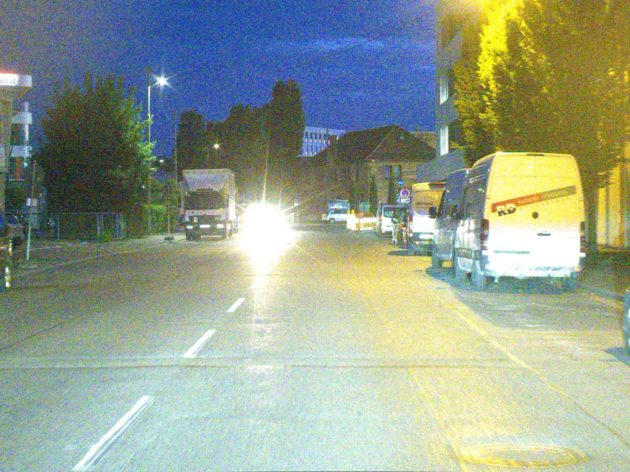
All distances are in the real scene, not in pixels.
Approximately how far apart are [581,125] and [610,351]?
954 inches

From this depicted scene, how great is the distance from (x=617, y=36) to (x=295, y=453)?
103 ft

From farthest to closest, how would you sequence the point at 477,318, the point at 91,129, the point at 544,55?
1. the point at 91,129
2. the point at 544,55
3. the point at 477,318

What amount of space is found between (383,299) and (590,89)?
56.1 ft

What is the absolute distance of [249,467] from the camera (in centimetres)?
777

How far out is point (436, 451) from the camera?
8350 mm

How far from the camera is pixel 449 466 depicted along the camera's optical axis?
7.90 meters

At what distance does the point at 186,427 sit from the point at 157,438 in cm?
51

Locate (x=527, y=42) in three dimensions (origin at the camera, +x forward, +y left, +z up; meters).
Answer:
(38.83, -6.11, 5.56)

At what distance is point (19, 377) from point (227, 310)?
7495mm

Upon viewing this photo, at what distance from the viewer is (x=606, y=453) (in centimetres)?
836

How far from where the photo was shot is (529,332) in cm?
1684

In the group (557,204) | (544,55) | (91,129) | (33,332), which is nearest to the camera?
(33,332)

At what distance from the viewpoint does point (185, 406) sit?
1014 cm

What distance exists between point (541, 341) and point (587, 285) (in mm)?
11810

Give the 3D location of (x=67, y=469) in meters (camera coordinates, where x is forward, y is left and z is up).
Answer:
(7.76, 1.42, -1.33)

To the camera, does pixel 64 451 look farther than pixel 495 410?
No

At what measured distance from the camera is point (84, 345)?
14.9 metres

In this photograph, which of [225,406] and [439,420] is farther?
[225,406]

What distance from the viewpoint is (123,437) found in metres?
8.75

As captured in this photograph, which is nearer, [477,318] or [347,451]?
[347,451]

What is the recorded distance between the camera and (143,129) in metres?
77.2

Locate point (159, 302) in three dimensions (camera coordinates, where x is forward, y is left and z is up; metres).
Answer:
(21.79, 2.51, -1.06)
